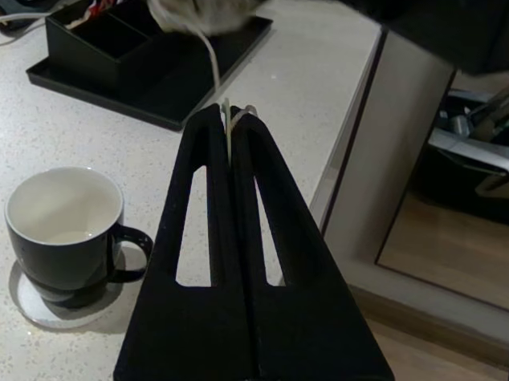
the cup at pixel (63, 210) distance to camera (mm): 415
width of the cup at pixel (63, 210) in scene (mm): 87
